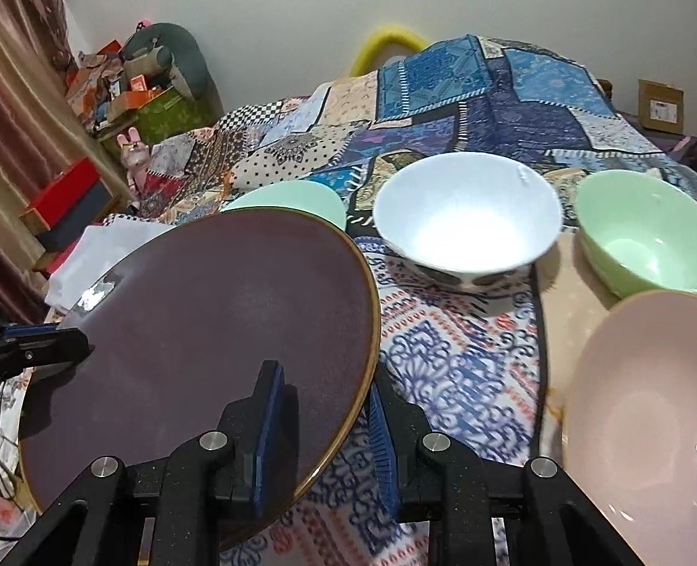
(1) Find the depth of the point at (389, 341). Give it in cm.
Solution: 23.1
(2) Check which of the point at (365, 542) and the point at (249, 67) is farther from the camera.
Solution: point at (249, 67)
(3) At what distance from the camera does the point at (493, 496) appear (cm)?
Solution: 6.3
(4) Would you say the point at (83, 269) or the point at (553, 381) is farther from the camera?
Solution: point at (83, 269)
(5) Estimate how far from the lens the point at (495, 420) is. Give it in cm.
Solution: 18.0
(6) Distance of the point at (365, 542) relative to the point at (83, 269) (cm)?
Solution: 85.9
